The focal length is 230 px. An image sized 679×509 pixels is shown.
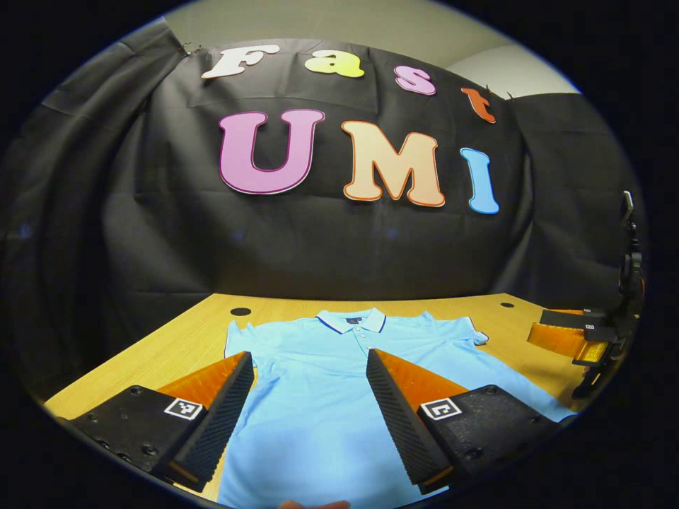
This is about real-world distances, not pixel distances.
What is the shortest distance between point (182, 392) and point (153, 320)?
69.0 centimetres

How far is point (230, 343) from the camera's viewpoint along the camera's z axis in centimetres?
33.4

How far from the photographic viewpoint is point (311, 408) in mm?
200

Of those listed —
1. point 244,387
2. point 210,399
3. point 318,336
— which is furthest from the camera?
point 318,336

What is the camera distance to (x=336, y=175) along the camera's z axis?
597 millimetres

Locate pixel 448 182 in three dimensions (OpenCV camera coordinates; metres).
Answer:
(0.360, -0.265, 0.648)

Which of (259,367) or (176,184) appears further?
(176,184)

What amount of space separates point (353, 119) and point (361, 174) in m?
0.228

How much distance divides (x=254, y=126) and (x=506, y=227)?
950 mm

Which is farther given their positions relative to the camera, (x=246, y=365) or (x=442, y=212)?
(x=442, y=212)

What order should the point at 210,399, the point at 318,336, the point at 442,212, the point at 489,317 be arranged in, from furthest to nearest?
1. the point at 442,212
2. the point at 489,317
3. the point at 318,336
4. the point at 210,399

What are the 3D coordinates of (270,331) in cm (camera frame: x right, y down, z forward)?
(-13.5, 17.6, 41.2)

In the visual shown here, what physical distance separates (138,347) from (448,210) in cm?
86.7

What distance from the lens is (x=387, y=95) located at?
625mm

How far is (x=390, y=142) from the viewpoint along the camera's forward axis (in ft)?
2.025

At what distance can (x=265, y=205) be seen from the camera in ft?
1.896

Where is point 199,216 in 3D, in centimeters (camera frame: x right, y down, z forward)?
(-39.2, -12.6, 54.6)

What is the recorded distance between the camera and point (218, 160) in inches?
21.26

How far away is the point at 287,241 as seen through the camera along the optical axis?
600mm

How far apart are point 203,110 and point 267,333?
0.804 metres

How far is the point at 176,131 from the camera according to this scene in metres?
0.492

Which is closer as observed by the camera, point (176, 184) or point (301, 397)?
point (301, 397)

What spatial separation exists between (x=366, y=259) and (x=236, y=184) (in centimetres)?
43.7
